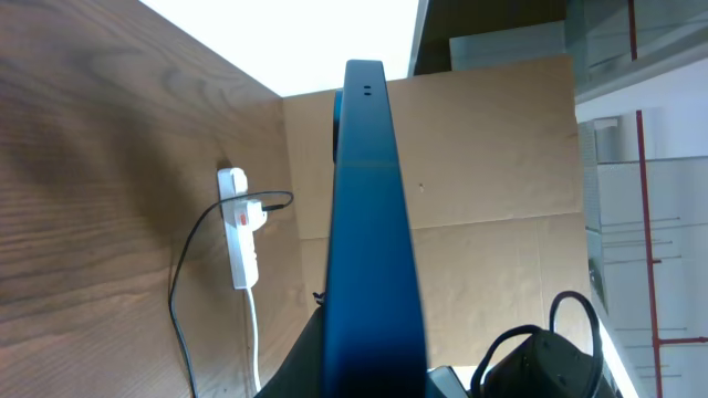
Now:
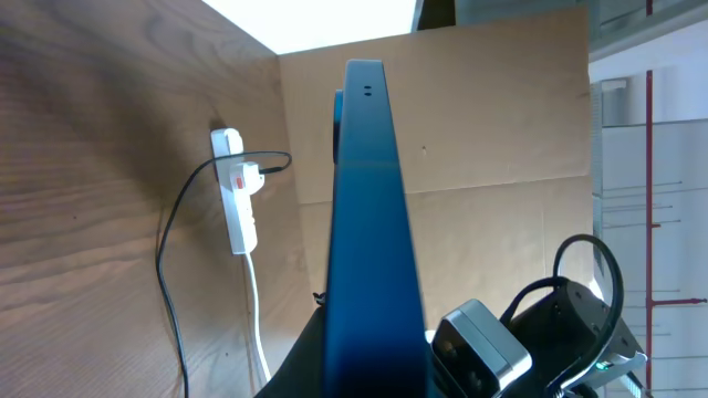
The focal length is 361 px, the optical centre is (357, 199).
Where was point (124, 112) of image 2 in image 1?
[140, 154]
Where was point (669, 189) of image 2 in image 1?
[668, 225]
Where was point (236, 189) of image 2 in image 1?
[239, 225]
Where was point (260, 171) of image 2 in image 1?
[263, 209]
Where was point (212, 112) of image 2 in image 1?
[220, 152]
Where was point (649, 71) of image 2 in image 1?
[639, 111]
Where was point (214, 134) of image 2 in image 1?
[220, 173]
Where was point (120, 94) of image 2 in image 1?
[137, 138]
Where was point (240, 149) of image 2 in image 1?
[245, 188]
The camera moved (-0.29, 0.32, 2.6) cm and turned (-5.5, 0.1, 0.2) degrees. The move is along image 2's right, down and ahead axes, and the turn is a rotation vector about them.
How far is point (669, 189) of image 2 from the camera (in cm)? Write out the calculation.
In image 1: (668, 225)
Lens distortion: small
With the camera's turn undone = (668, 225) rotated by (5.5, -0.1, -0.2) degrees = (666, 189)
Disparity in x = 666 - 669 = -3 px, too small to triangulate
Depth ≈ 256.1 cm
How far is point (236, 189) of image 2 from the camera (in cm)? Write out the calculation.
In image 1: (239, 225)
Lens distortion: small
With the camera's turn undone = (239, 225) rotated by (5.5, -0.1, -0.2) degrees = (239, 191)
Disparity in x = 239 - 236 = 3 px, too small to triangulate
Depth ≈ 56.0 cm
